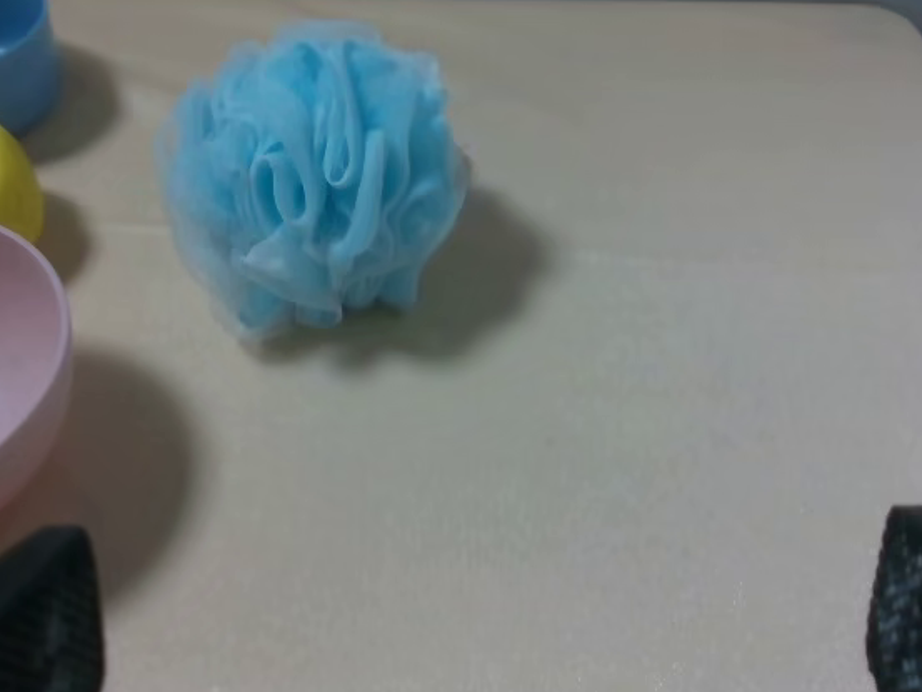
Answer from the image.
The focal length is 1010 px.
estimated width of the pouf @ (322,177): 12.9 centimetres
